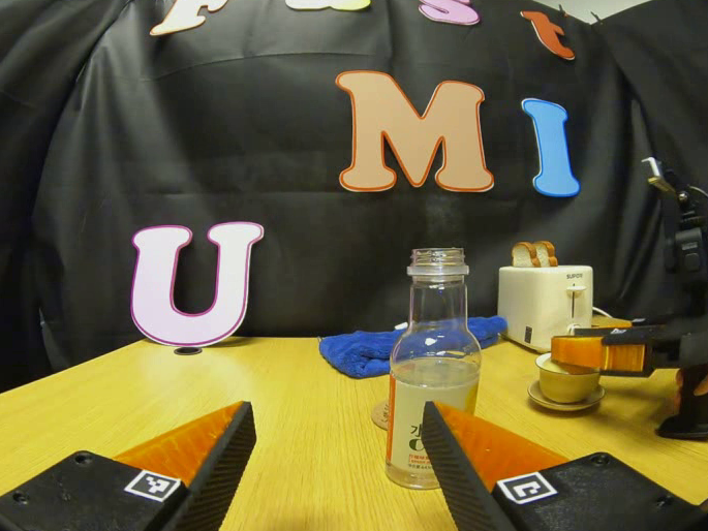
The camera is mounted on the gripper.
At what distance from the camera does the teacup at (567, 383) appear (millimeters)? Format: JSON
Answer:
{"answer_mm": 259}
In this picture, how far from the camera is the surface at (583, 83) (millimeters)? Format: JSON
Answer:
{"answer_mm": 709}
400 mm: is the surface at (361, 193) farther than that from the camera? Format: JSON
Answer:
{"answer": true}
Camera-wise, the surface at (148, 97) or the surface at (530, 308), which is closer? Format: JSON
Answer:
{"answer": "surface at (530, 308)"}
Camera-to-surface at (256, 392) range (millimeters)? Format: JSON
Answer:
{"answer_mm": 382}
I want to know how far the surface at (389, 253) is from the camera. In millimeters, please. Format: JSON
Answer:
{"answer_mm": 677}
